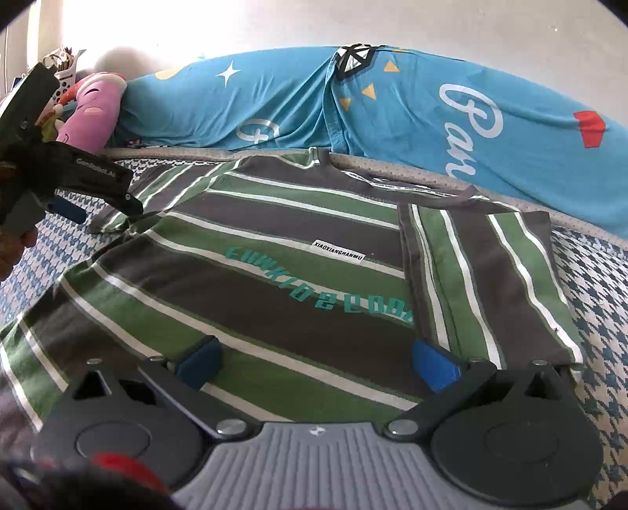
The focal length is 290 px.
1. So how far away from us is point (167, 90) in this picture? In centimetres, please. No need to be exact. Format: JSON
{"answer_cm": 42}
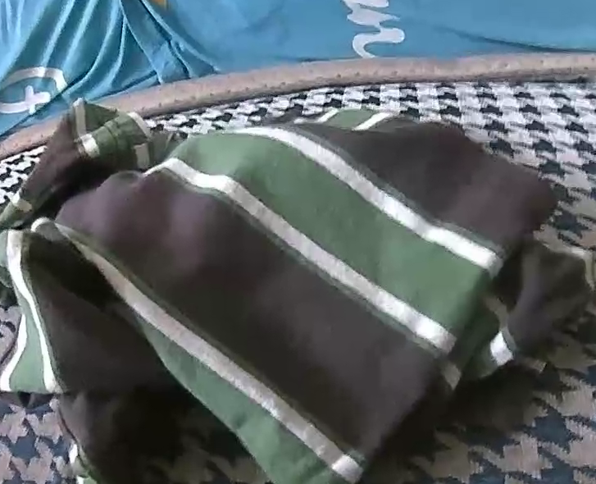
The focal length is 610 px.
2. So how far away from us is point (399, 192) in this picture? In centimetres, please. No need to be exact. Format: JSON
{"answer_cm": 22}
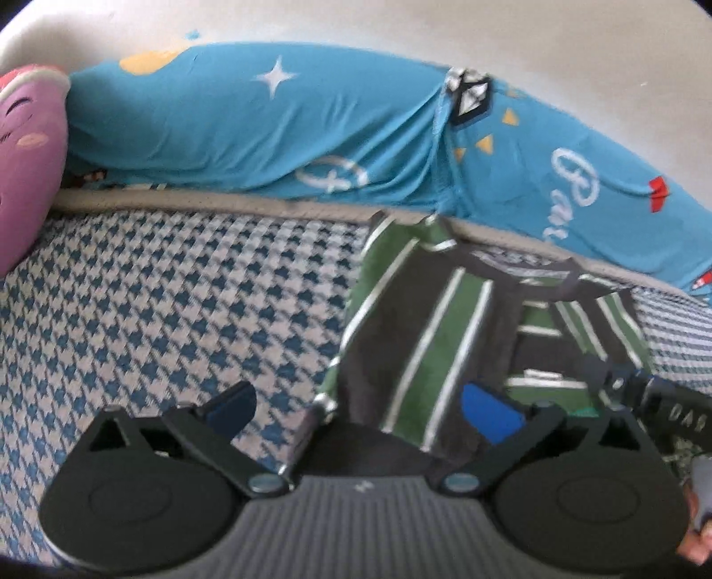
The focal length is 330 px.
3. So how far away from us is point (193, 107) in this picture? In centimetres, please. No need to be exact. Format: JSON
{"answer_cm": 28}
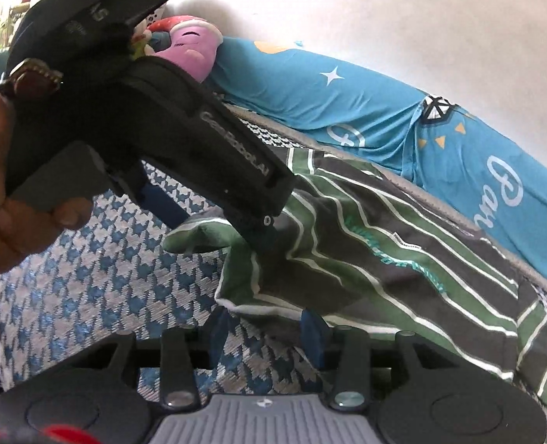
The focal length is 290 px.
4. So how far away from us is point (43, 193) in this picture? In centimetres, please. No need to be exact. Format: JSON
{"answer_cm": 9}
